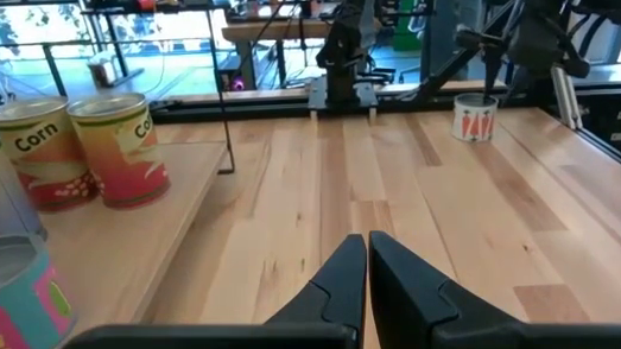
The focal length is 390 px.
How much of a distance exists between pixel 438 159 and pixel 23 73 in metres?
4.307

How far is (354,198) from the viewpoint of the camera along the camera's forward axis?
1.477 feet

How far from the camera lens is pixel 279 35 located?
1.910 m

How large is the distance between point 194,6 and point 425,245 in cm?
344.9

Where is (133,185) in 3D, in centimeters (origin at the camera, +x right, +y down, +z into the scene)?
(-16.6, 1.1, 36.8)

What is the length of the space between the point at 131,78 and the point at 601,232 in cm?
385.6

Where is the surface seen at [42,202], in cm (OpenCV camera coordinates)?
(-25.3, 2.7, 37.2)

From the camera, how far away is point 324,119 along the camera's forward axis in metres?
0.690

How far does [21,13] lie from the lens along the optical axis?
348.8 cm

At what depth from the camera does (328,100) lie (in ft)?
2.293

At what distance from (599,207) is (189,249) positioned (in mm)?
439

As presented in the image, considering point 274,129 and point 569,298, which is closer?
point 569,298

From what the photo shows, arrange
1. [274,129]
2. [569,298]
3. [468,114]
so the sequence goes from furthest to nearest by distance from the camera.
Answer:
[274,129], [468,114], [569,298]

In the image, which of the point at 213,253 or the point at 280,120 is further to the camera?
the point at 280,120

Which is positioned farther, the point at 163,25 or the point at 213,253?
the point at 163,25

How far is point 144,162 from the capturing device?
0.366 meters

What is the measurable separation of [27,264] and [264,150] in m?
0.375

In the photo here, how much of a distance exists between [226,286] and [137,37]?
12.243ft

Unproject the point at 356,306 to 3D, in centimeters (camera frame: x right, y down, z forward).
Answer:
(0.8, 2.2, 6.4)

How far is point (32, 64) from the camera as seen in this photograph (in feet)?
12.043

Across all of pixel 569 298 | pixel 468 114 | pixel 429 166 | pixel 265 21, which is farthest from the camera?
pixel 265 21

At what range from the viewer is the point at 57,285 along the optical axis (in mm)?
244

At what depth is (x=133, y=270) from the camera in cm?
30.0
